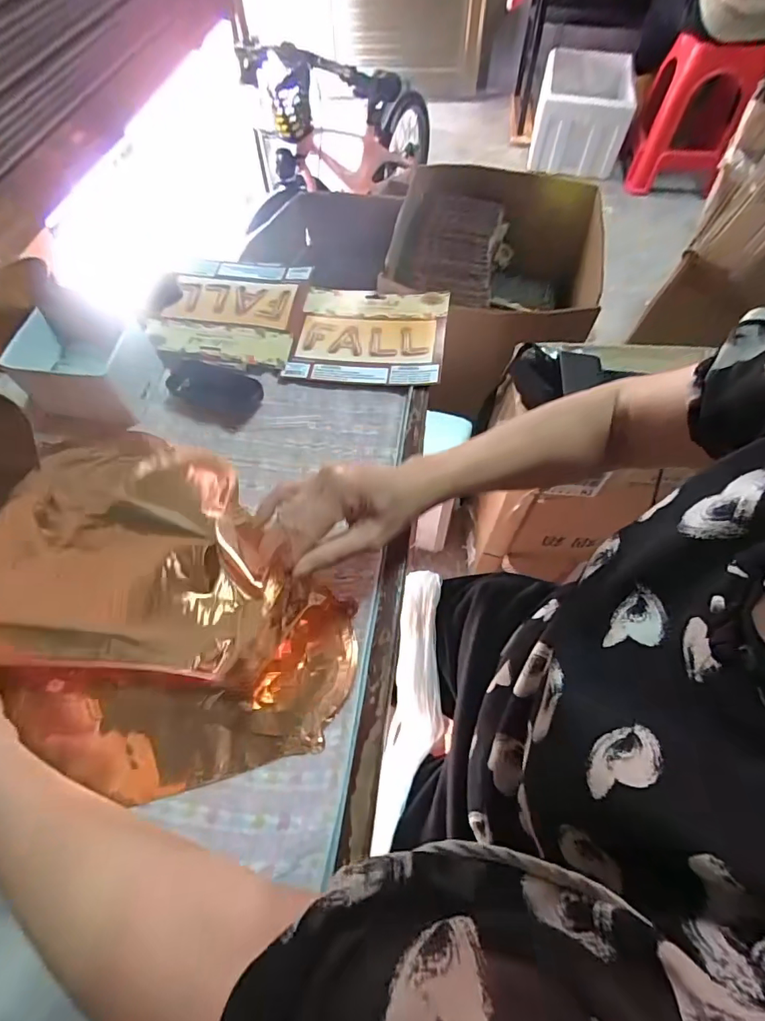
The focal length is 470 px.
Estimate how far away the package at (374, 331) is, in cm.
58.3
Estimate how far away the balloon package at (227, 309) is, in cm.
59.9
